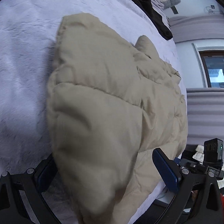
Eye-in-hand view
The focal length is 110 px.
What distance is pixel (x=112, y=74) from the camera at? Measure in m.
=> Approximately 0.104 metres.
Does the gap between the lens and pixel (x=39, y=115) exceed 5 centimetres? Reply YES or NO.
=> YES
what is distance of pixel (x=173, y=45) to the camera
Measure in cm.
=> Maybe 75.3 centimetres.
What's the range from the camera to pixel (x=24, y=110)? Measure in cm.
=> It's roughly 7.9 centimetres from the lens.
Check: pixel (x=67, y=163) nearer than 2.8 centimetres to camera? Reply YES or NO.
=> NO
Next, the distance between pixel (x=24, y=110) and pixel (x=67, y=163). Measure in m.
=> My estimate is 0.068 metres.
